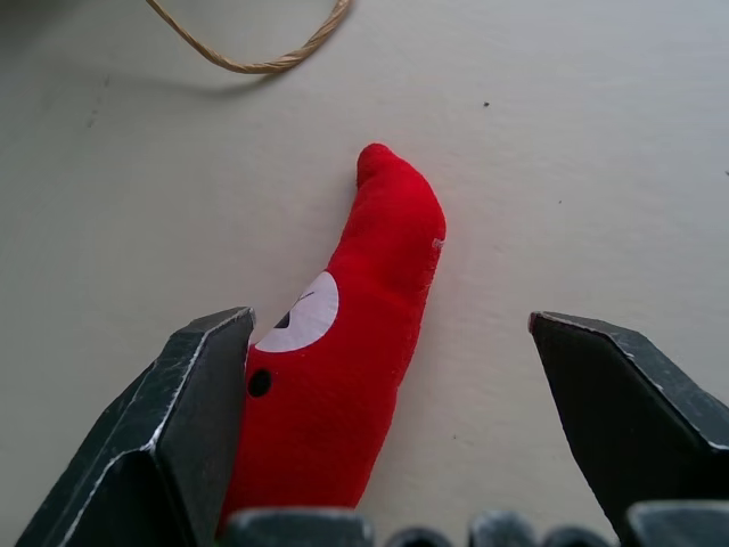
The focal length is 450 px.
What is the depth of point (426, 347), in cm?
14.0
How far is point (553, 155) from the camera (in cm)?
15.1
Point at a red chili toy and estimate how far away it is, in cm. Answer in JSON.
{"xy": [342, 377], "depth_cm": 11.0}
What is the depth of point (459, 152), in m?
0.15
